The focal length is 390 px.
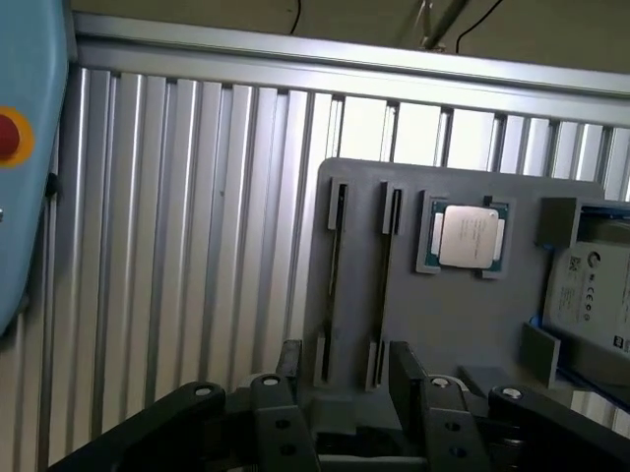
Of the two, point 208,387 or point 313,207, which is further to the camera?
point 313,207

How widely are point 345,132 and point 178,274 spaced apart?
162 mm

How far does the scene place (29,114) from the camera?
0.771ft

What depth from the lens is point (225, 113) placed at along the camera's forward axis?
0.283 meters

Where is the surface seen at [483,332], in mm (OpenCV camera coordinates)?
(126, 68, 286)

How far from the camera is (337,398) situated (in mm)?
288

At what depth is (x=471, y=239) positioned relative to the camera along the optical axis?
266 mm

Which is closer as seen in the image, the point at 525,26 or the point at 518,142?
the point at 518,142

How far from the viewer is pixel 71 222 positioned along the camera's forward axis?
0.285 meters

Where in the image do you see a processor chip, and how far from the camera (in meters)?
(469, 237), 0.265 meters

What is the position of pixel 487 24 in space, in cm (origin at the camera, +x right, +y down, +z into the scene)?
(49.5, -61.8, 109.2)

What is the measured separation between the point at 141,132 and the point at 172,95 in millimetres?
35

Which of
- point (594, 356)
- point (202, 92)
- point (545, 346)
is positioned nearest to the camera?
point (594, 356)

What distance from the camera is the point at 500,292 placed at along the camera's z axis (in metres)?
0.283

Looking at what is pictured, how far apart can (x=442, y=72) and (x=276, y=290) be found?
20.0 centimetres

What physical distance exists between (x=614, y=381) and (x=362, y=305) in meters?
0.152

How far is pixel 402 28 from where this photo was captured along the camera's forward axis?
1088 millimetres

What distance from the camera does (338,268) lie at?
0.276m
